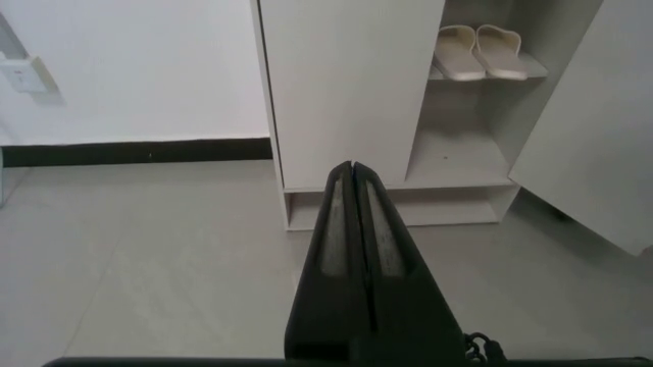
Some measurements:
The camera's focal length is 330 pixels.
The estimated depth of pixel (142,169) from the camera is 1033 millimetres.
A string stretched from pixel (256,257) to pixel (609,204) would measure 754 millimetres.
Looking through the camera, pixel (256,257) is about 831 millimetres away.
Pixel (609,204) appears at a camera distance of 640 millimetres.
